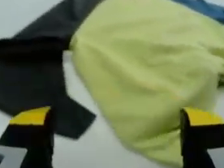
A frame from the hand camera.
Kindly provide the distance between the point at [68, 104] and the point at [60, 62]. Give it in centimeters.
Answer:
I get 6.1 cm.
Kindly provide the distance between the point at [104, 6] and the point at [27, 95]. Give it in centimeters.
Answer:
I get 22.1 cm.
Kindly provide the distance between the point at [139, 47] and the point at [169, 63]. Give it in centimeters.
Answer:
I get 5.6 cm.
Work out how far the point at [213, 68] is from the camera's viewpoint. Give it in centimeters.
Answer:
Somewhere near 19.2 cm.
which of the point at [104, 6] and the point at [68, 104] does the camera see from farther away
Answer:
The farther one is the point at [104, 6].
